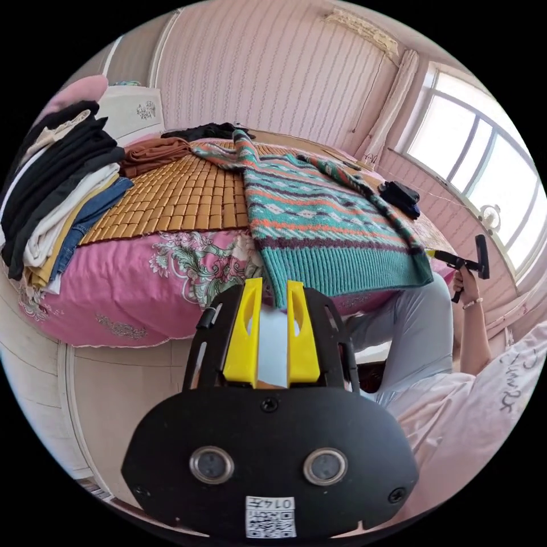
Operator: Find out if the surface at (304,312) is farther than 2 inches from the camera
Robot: Yes.
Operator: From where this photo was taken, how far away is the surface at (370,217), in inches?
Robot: About 15.3 inches.
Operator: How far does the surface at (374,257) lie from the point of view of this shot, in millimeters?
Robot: About 298 millimeters.
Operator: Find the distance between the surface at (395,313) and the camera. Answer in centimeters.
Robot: About 45.8 centimeters.
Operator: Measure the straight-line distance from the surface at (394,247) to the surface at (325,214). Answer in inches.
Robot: About 8.0 inches.
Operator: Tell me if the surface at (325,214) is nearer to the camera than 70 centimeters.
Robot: Yes.
